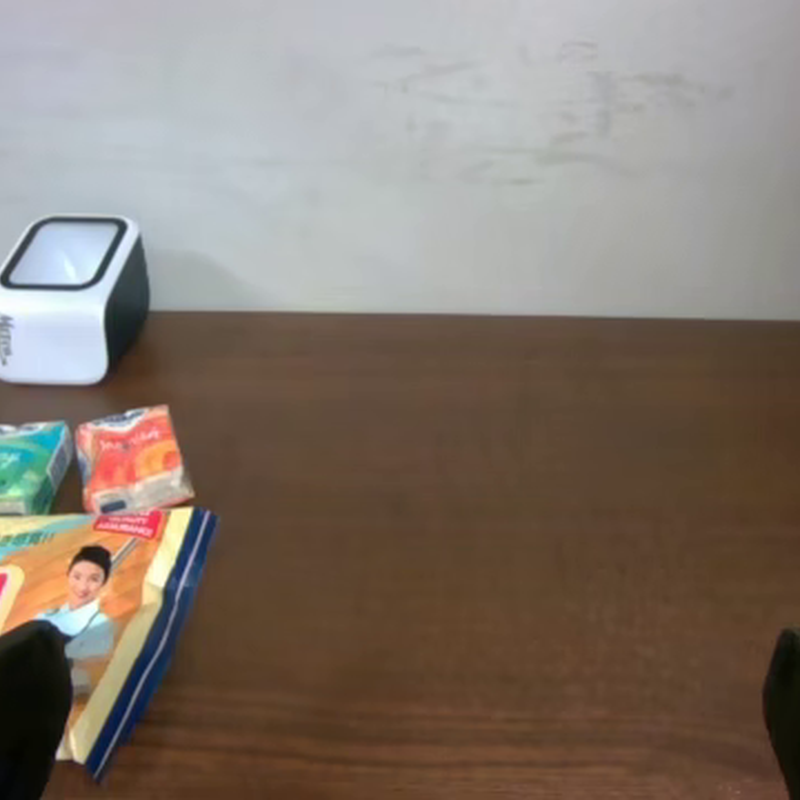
- Choose true or false: in the wrist camera view, the gripper is to the left of the orange Kleenex pack.
(A) true
(B) false
- (B) false
- To slide the orange Kleenex pack to the nearest side edge of the photo, which way should it move, right or left?
(A) left
(B) right
- (A) left
